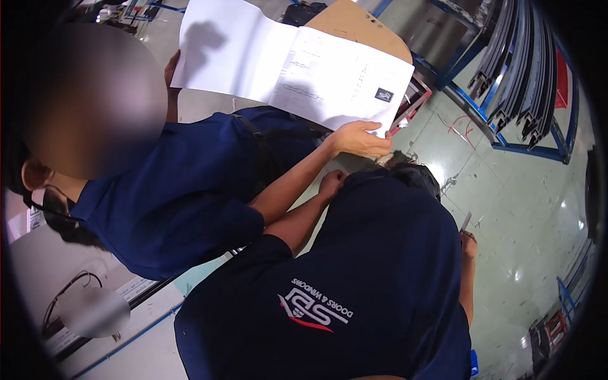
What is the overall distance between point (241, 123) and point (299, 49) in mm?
319

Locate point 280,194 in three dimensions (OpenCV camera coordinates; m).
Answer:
(-0.048, 0.001, 0.412)

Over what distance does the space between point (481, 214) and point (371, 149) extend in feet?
4.551

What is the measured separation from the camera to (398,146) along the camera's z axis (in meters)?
1.178

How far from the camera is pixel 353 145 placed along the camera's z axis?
0.414 m

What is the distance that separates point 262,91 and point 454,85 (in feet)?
3.680

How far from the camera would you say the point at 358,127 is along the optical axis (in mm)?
403

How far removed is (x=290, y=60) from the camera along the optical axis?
1.651 ft

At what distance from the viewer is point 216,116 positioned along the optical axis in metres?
0.461

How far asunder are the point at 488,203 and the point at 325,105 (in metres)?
1.450

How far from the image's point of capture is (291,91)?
0.546 metres

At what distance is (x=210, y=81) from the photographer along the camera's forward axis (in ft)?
1.339

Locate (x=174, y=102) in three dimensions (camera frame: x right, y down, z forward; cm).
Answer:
(-36.6, -26.0, 41.8)

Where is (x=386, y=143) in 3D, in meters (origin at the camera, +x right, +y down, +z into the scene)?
(0.190, -0.116, 0.405)

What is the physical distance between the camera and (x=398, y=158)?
3.908 ft

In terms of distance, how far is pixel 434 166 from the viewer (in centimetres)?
111.2

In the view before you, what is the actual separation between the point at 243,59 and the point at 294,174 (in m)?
0.389

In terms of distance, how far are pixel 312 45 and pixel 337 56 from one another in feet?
0.280
